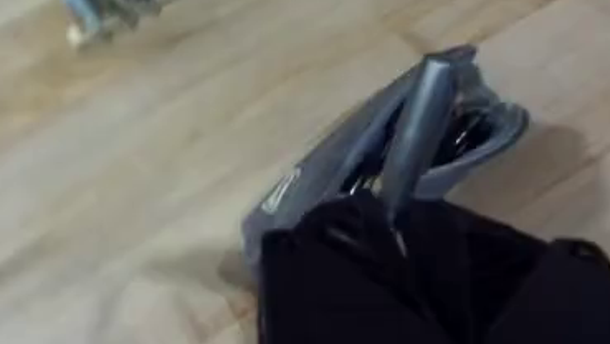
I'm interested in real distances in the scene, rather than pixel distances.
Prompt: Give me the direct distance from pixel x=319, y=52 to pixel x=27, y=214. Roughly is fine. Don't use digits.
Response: Two hundred eighty-two millimetres.

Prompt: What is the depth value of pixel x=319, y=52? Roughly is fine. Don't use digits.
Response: Five hundred twenty-eight millimetres.

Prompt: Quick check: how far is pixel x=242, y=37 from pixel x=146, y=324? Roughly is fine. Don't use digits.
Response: Two hundred fifty-five millimetres.

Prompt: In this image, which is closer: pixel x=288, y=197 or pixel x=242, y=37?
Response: Pixel x=288, y=197.

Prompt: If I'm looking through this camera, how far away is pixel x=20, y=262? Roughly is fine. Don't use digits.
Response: Four hundred sixty-five millimetres.

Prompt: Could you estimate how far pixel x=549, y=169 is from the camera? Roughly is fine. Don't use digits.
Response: Five hundred twenty-five millimetres.

